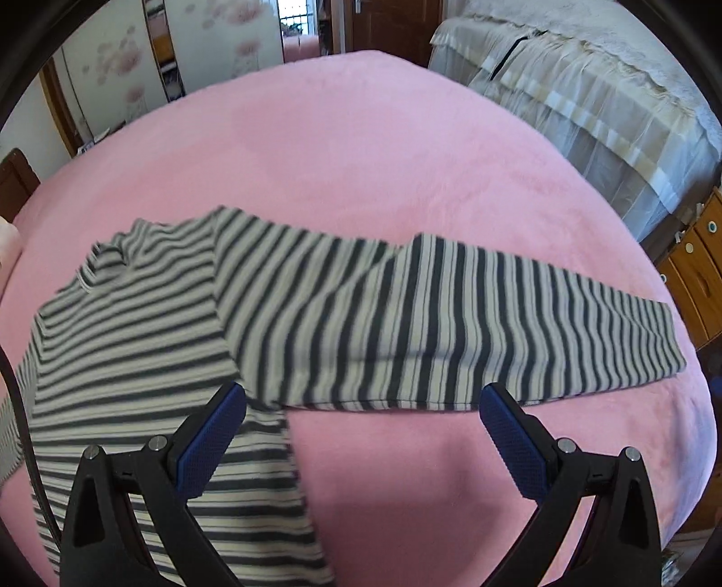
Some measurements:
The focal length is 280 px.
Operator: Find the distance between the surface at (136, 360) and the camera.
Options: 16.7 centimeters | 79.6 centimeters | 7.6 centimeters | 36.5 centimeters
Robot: 16.7 centimeters
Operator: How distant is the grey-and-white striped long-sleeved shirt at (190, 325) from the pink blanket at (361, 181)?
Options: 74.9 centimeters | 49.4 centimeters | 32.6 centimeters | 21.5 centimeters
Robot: 21.5 centimeters
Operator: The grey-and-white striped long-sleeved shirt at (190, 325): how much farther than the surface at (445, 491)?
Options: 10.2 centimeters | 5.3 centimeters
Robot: 5.3 centimeters
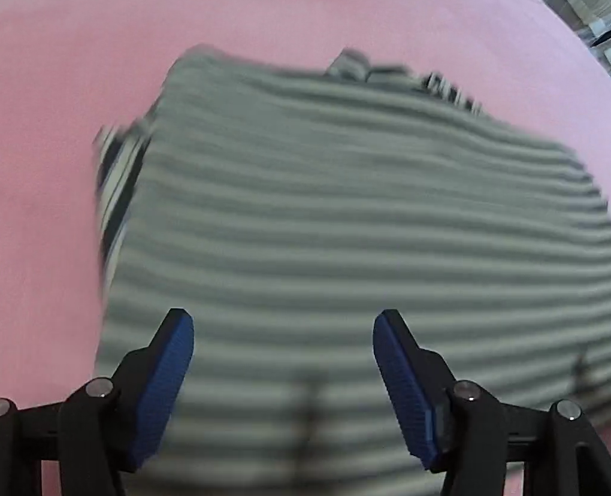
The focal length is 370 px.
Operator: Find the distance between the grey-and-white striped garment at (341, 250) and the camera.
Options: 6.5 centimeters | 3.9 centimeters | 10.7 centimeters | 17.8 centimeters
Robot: 17.8 centimeters
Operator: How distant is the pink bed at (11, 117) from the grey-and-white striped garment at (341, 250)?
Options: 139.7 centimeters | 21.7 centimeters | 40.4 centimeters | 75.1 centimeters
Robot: 21.7 centimeters
